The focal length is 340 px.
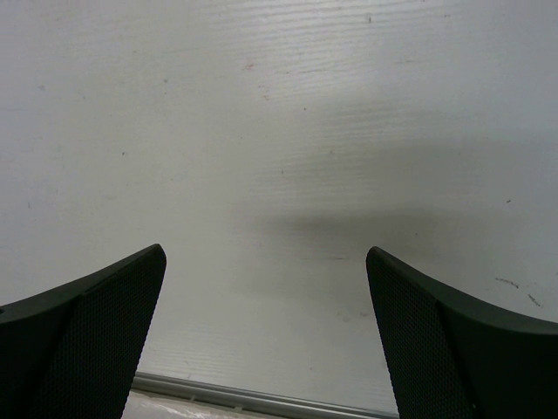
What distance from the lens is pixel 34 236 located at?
0.346m

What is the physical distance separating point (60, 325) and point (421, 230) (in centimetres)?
21.1

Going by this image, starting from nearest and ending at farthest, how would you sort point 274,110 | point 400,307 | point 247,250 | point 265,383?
point 400,307 → point 274,110 → point 247,250 → point 265,383

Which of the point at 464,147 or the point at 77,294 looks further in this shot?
the point at 464,147

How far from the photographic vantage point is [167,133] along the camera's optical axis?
257mm

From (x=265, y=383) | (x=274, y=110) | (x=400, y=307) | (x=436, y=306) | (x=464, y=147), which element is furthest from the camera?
(x=265, y=383)

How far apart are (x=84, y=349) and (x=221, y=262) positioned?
0.643ft

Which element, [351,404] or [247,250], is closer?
[247,250]

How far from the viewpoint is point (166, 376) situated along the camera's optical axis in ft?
1.226

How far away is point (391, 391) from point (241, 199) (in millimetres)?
209

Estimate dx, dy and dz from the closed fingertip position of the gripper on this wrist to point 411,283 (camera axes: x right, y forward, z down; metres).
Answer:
(0.044, -0.052, 0.003)

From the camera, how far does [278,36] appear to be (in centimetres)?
21.0

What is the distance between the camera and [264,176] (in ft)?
0.815

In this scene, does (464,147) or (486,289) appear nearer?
(464,147)

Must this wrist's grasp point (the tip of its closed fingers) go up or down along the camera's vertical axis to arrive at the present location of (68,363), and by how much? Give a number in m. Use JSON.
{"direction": "down", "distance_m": 0.022}

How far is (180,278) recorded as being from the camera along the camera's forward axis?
1.019 ft

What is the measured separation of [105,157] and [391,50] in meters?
0.233

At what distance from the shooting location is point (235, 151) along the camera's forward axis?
0.812ft

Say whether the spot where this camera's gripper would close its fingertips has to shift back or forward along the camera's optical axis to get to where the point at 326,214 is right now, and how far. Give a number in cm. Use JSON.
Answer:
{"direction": "forward", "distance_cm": 9.7}

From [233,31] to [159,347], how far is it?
309 mm

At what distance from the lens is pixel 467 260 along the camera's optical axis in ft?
0.753

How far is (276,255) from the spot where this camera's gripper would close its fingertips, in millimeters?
123

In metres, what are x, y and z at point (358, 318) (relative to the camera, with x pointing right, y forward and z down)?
(0.063, 0.272, 0.082)

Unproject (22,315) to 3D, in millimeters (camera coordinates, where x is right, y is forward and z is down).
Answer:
(-58, 76, 23)

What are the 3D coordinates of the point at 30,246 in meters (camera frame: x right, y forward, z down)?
(-0.260, 0.354, 0.033)

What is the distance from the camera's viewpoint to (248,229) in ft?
0.884

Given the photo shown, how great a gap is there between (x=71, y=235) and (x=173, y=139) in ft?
0.528
